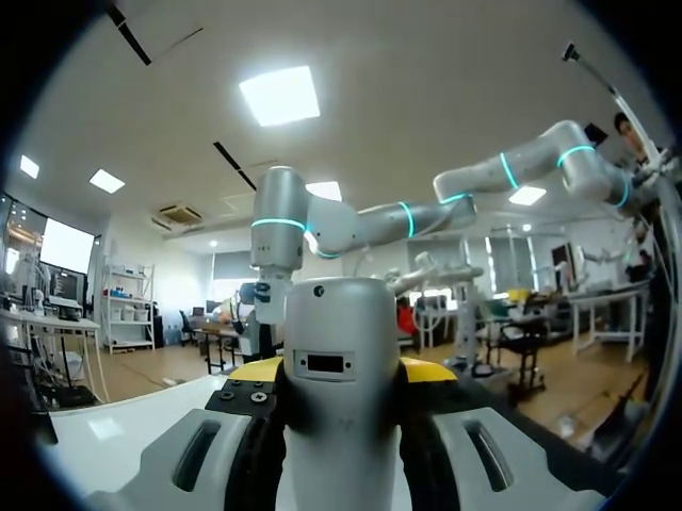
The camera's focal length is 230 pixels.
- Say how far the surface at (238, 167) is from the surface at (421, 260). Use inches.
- 94.5 inches
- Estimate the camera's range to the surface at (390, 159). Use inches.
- 98.6 inches
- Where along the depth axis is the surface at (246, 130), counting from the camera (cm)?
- 183.2 centimeters
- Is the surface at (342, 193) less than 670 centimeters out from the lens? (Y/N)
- Y
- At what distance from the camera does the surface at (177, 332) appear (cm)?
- 421.6 centimeters
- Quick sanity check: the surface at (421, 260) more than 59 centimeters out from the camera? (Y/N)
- Y
